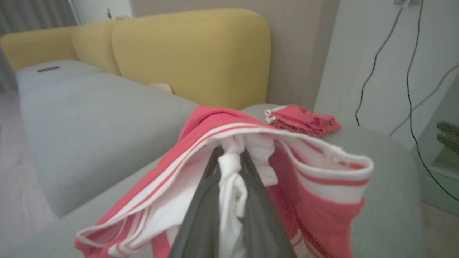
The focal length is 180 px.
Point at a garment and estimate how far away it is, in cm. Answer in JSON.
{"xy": [290, 117], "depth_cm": 44.7}
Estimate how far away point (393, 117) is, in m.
0.792
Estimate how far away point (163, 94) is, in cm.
81.6
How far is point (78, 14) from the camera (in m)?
2.322
